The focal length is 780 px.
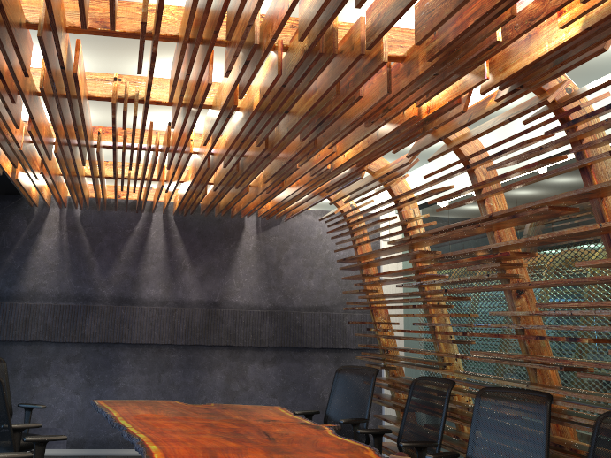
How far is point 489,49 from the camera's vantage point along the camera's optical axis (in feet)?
12.2

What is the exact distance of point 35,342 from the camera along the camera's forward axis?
974 cm

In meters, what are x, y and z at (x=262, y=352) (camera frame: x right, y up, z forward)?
(-0.56, -1.56, 10.37)

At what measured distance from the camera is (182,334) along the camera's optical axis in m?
10.1

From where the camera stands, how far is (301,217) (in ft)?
35.1

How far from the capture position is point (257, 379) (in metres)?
10.3

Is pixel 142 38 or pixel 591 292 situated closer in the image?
pixel 142 38

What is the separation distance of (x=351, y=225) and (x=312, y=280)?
219 cm

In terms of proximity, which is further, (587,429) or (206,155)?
(206,155)

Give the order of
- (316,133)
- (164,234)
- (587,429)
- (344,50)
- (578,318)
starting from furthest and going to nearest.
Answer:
1. (164,234)
2. (578,318)
3. (316,133)
4. (587,429)
5. (344,50)

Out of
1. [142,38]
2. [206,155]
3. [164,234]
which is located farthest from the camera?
[164,234]

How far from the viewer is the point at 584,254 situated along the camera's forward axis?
6667 millimetres

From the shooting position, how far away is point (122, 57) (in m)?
5.87

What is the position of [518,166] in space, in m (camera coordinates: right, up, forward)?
(2.04, 0.60, 7.54)

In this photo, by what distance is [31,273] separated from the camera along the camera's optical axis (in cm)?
980

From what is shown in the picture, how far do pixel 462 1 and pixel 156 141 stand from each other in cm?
383

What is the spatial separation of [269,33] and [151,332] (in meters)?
6.98

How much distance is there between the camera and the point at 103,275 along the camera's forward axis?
32.8 ft

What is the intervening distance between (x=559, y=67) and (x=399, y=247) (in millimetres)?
3511

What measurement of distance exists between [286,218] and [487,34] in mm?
6966

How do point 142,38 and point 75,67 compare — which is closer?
point 142,38

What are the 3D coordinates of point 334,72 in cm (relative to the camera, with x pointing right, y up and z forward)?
(17, 87, 432)

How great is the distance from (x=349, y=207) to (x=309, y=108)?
4.30 m
